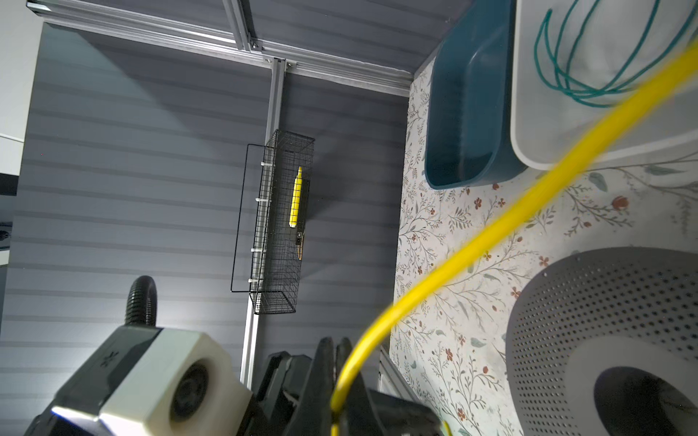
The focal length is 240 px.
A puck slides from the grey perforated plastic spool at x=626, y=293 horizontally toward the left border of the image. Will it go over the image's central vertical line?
Yes.
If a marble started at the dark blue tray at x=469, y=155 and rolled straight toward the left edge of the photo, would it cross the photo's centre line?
Yes.
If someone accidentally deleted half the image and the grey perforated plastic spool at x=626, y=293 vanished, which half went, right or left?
Right.
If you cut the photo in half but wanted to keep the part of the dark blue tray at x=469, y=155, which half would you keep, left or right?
Right.
